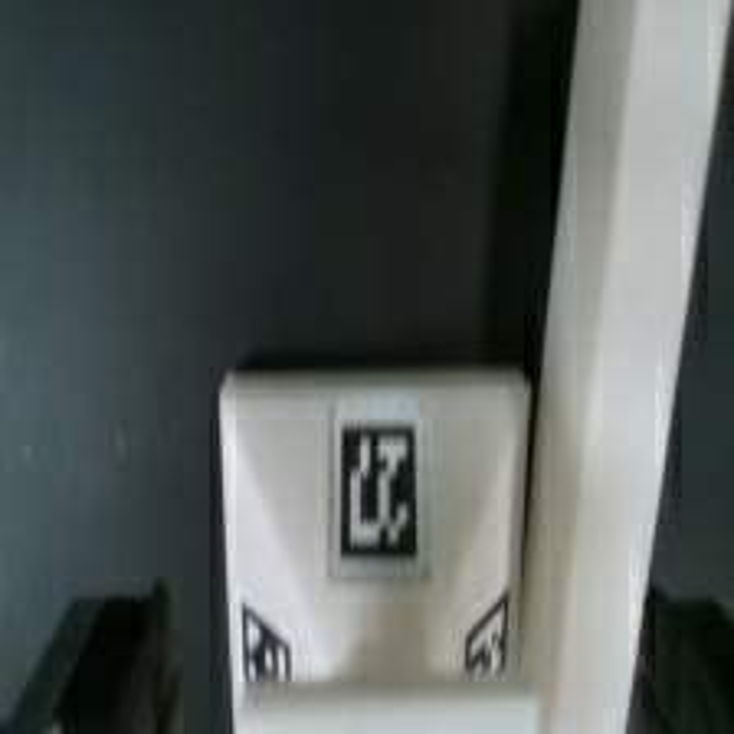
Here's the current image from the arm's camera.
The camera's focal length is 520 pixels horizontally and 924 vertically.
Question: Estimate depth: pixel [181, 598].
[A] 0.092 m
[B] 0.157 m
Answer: [B]

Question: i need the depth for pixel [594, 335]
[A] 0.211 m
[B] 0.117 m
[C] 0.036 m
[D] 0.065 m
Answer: [B]

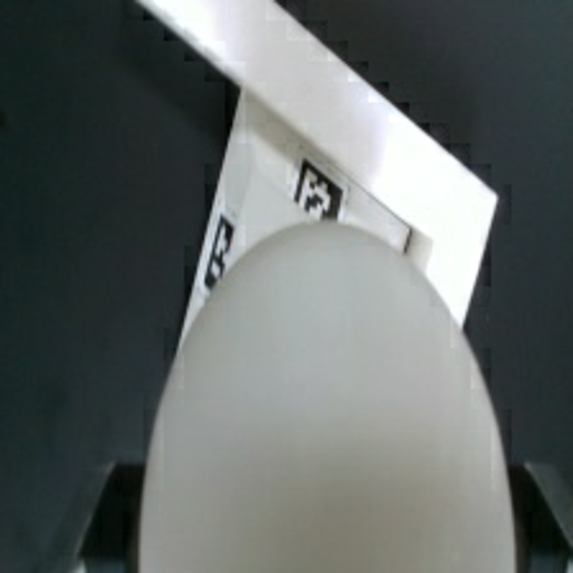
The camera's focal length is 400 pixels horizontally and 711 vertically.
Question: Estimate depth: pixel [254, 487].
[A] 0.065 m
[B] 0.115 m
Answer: [A]

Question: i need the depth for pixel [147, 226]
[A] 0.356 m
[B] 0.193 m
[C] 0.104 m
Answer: [B]

